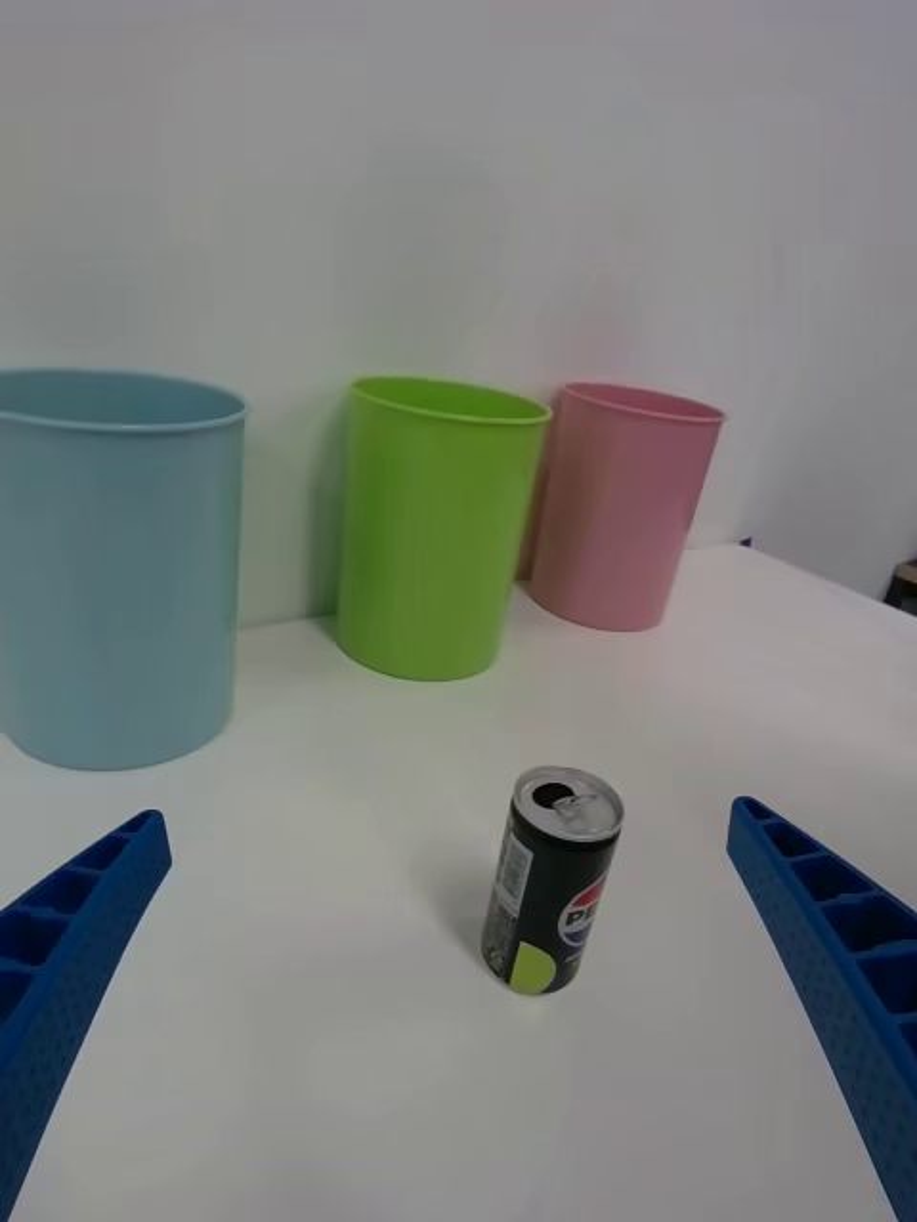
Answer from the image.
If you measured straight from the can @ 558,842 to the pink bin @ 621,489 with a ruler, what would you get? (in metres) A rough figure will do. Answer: approximately 0.46 metres
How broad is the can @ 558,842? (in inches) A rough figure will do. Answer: approximately 2 inches
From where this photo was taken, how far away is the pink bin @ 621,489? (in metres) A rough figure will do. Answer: approximately 0.71 metres
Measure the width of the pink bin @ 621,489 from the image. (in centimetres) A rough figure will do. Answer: approximately 15 centimetres
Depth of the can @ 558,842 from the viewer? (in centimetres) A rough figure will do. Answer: approximately 33 centimetres
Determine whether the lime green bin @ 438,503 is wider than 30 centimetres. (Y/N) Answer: N
